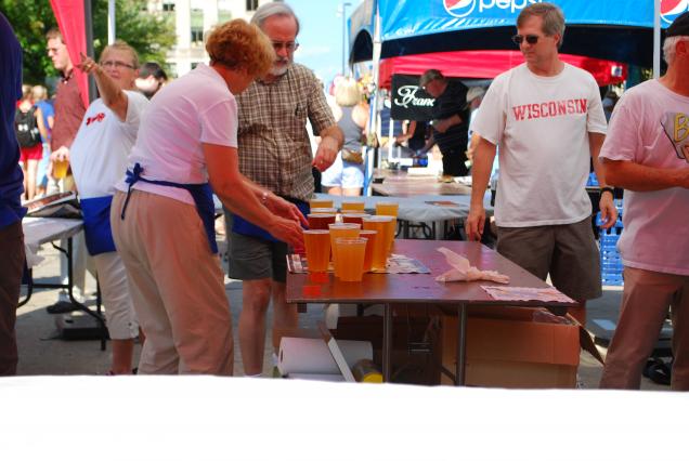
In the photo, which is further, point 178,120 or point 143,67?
point 143,67

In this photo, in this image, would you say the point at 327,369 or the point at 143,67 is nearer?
the point at 327,369

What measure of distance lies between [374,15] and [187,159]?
23.5ft

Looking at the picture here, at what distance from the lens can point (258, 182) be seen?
4.35 metres

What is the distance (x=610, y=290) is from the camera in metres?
8.21

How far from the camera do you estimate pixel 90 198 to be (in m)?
4.93

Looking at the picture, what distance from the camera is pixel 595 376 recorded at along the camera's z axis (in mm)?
5379

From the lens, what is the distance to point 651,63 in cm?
1134

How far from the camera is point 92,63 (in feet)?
14.8

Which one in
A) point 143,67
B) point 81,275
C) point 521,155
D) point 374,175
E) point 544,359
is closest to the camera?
point 544,359

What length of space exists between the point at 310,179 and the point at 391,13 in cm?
438

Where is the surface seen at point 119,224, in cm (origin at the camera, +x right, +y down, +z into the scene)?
(-84, -2, 342)

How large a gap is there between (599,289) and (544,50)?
1190 mm

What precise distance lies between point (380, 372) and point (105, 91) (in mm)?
2199

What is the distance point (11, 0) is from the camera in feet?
116

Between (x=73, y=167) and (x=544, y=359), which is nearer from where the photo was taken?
(x=544, y=359)

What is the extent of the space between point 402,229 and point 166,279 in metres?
5.88

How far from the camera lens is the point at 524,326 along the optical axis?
3.05 metres

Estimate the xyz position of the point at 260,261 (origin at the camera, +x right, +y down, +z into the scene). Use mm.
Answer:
(-396, 146, 4324)

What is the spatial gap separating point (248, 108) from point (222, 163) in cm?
114

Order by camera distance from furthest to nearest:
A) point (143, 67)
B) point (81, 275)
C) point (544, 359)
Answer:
point (143, 67) > point (81, 275) > point (544, 359)

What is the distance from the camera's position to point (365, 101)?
44.4ft

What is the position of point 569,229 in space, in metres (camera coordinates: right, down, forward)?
(1.07, 0.00, 4.38)
